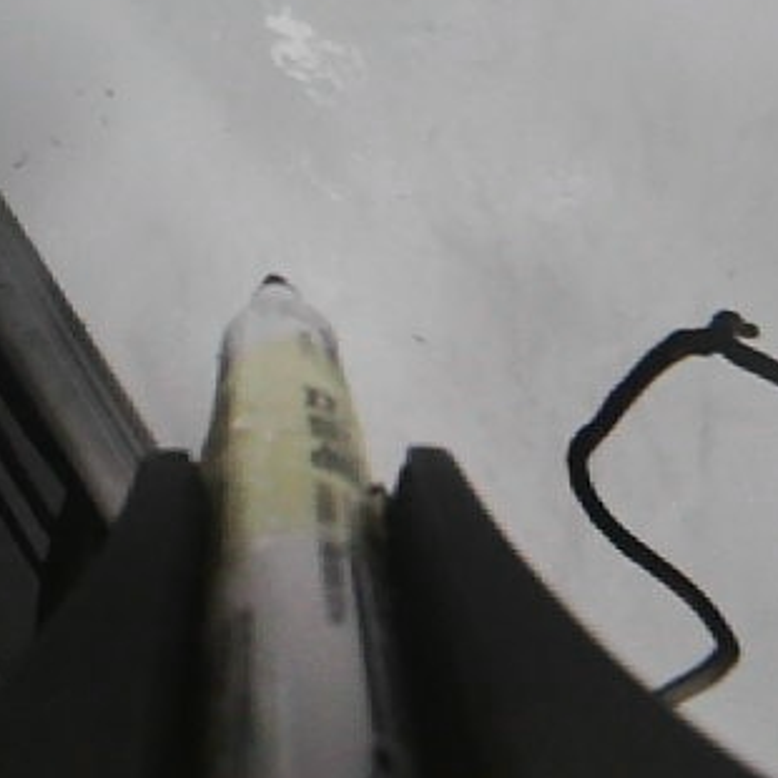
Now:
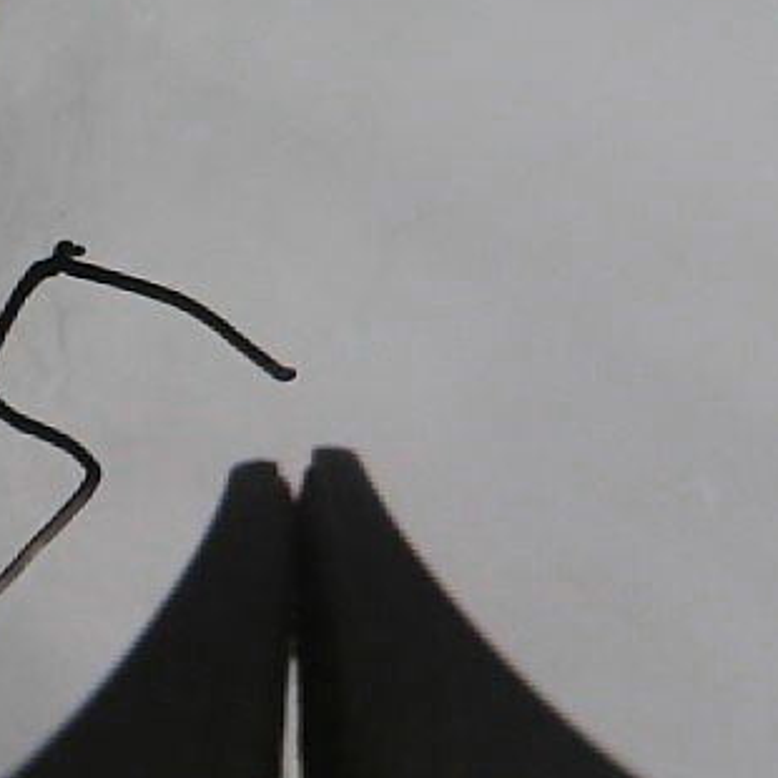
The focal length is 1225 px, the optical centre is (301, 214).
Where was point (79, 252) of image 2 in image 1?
[749, 333]
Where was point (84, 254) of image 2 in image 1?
[756, 338]
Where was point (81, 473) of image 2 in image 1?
[710, 643]
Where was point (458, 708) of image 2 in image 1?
on the gripper
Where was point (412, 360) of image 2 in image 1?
out of view
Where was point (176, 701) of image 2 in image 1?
on the gripper
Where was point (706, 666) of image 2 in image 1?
out of view
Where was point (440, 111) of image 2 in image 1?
out of view
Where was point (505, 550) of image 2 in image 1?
out of view
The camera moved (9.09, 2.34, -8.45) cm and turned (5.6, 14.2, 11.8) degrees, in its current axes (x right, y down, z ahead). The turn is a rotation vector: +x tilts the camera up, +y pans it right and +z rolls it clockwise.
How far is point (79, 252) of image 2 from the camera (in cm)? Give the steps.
In image 1: (749, 333)
Lens distortion: small
Without the rotation = (749, 333) rotated by (-5.6, -14.2, -11.8) degrees = (458, 385)
Shift in x = 458 - 79 = 379 px
Pixels from centre = 458 - 301 = 157 px
Depth = (focal length × move right - pixels from centre × move ahead) / shift = (1225 × 9.09 - 157 × (-8.45)) / 379 = (11135.25 - (-1326.65)) / 379 = 12461.9 / 379 = 32.9 cm
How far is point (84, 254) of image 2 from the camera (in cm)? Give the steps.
In image 1: (756, 338)
Lens distortion: small
Without the rotation = (756, 338) rotated by (-5.6, -14.2, -11.8) degrees = (465, 388)
Shift in x = 465 - 84 = 381 px
Pixels from centre = 465 - 301 = 164 px
Depth = (focal length × move right - pixels from centre × move ahead) / shift = (1225 × 9.09 - 164 × (-8.45)) / 381 = (11135.25 - (-1385.8)) / 381 = 12521.05 / 381 = 32.9 cm
